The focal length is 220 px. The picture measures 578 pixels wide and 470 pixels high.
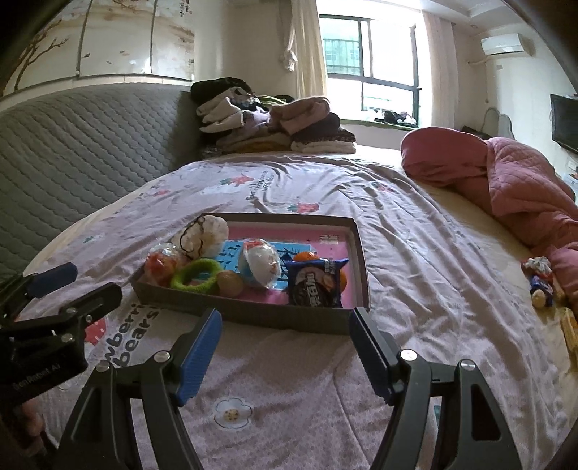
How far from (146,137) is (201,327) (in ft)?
3.823

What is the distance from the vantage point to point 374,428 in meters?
0.124

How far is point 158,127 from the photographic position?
0.905 m

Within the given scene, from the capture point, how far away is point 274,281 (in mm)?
255

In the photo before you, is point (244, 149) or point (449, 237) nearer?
point (449, 237)

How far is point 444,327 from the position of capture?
0.648 ft

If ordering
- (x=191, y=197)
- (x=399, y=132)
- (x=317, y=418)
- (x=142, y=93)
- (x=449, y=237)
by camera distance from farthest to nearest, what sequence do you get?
(x=399, y=132) > (x=142, y=93) > (x=191, y=197) > (x=449, y=237) > (x=317, y=418)

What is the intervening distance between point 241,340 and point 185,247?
0.159 m

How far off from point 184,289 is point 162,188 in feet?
1.995

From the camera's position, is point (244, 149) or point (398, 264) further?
point (244, 149)

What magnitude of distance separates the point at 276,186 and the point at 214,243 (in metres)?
0.355

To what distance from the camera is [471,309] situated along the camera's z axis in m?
0.209

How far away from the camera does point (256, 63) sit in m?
2.017

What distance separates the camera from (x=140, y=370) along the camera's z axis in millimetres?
60

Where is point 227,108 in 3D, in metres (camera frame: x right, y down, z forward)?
(-0.368, -0.891, 1.119)

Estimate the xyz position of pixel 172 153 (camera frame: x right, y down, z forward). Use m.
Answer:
(-0.642, -0.560, 1.042)

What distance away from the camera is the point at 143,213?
1.683 feet
